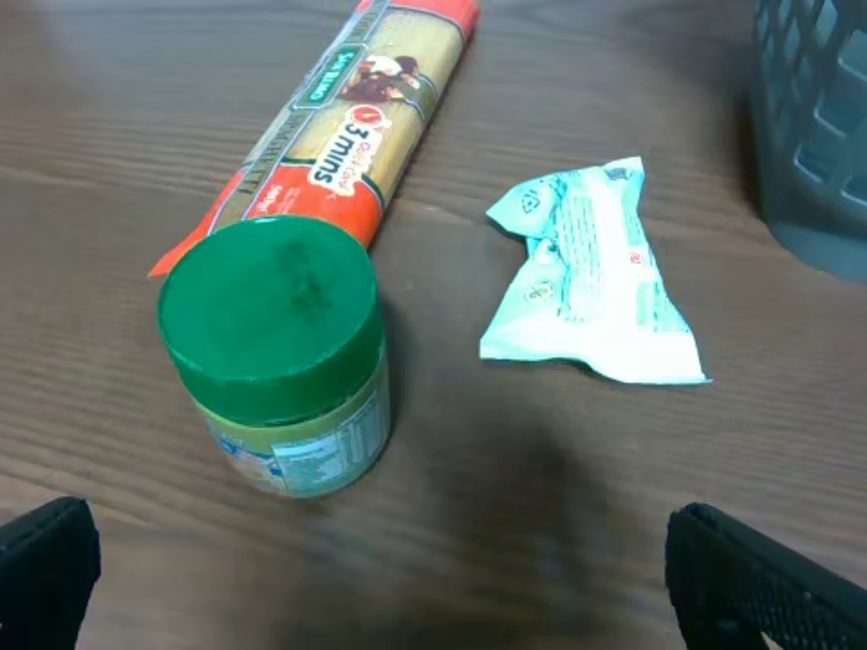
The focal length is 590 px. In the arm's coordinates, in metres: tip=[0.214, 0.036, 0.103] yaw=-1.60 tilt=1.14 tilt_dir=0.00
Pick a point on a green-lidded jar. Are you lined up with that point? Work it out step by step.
Green-lidded jar: at (270, 300)
Where the gripper would land if it went straight down: below the picture
Error right in the picture ~ -0.033 m
Error up in the picture ~ 0.079 m
Picture right, in the arm's axes = (cos(yaw), sin(yaw)) = (cos(-1.60), sin(-1.60)) = (-0.029, -1.000)
Picture up, in the arm's axes = (-sin(yaw), cos(yaw)) = (1.000, -0.029)
Move = error right * picture right + error up * picture up = -0.033 * (-0.029, -1.000) + 0.079 * (1.000, -0.029) = (0.080, 0.031) m
New position = tip + move = (0.214, 0.036) + (0.080, 0.031) = (0.294, 0.067) m
Length of the move = sqrt(0.080**2 + 0.031**2) = 0.086 m
Lined up (within 0.02 m)? 0.086 >= 0.02, so no
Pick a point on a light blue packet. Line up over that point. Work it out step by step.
Light blue packet: at (586, 309)
Where the gripper would land if it went straight down: below the picture
Error right in the picture ~ 0.075 m
Error up in the picture ~ 0.112 m
Picture right, in the arm's axes = (cos(yaw), sin(yaw)) = (cos(-1.60), sin(-1.60)) = (-0.029, -1.000)
Picture up, in the arm's axes = (-sin(yaw), cos(yaw)) = (1.000, -0.029)
Move = error right * picture right + error up * picture up = 0.075 * (-0.029, -1.000) + 0.112 * (1.000, -0.029) = (0.110, -0.078) m
New position = tip + move = (0.214, 0.036) + (0.110, -0.078) = (0.324, -0.042) m
Length of the move = sqrt(0.110**2 + (-0.078)**2) = 0.135 m
Lined up before the move (within 0.02 m)? 0.135 >= 0.02, so no
